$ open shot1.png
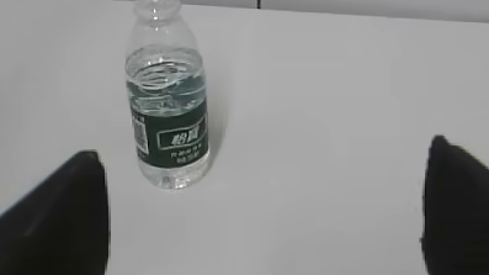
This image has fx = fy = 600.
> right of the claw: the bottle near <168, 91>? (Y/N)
N
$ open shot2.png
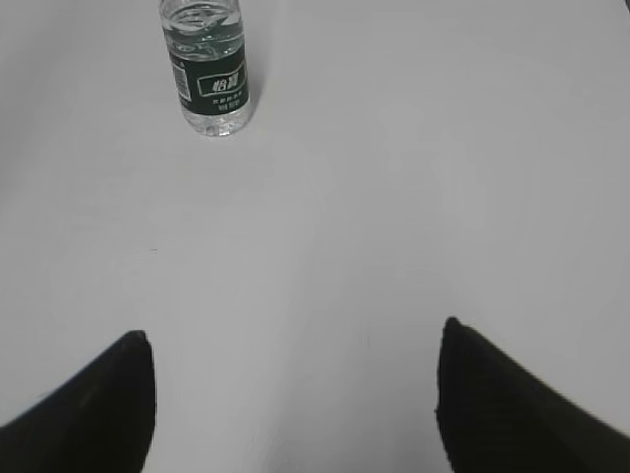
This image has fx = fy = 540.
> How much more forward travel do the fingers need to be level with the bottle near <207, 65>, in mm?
339 millimetres
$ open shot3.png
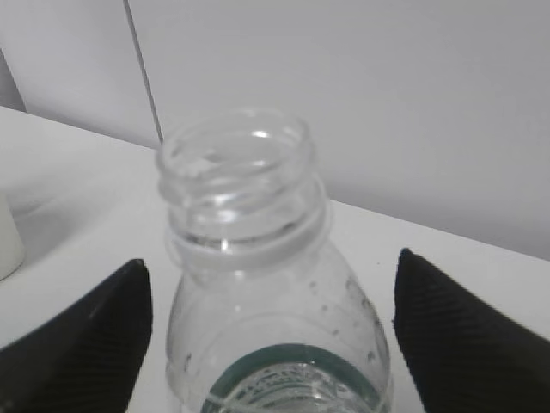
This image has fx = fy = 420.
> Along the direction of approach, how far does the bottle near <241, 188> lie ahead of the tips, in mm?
261 millimetres
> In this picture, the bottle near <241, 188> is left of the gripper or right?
Left
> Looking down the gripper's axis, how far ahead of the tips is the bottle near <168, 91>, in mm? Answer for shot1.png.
302 millimetres
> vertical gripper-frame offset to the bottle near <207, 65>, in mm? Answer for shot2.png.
26 millimetres up
